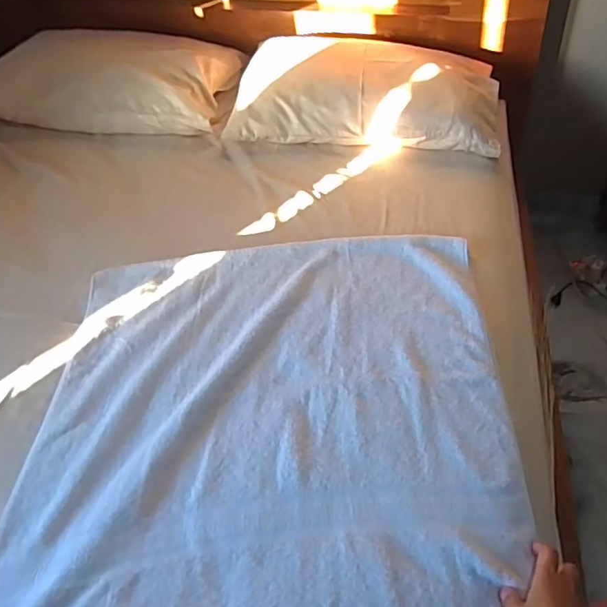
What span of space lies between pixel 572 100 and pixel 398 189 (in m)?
0.876

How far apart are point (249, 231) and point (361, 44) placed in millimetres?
649

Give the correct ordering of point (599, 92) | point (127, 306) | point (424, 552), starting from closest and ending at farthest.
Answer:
point (424, 552) < point (127, 306) < point (599, 92)

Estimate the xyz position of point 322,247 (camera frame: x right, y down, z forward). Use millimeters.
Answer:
(40, -106, 983)

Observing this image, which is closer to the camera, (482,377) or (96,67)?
(482,377)

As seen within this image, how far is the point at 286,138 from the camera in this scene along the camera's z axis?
1258mm

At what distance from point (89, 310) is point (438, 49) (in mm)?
1111

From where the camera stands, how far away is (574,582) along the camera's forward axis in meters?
0.545

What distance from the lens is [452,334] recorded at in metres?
0.810

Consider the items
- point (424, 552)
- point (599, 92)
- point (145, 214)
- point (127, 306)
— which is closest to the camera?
point (424, 552)

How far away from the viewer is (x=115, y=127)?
4.411 ft

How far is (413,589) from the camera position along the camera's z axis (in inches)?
23.15

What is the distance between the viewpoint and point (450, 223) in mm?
1019

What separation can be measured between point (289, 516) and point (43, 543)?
0.282m

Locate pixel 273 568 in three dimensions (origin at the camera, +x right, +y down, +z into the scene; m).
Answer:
(-0.030, 0.294, 0.620)

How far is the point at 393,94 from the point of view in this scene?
118.9 centimetres

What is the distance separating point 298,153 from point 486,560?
97.0 centimetres

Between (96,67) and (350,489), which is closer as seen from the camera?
(350,489)

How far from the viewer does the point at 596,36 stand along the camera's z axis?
1381 mm

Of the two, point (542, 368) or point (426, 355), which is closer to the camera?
point (426, 355)

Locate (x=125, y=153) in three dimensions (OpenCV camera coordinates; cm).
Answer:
(-40.9, -35.6, 128.1)

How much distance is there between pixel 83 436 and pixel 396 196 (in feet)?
2.345

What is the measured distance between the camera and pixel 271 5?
4.964ft
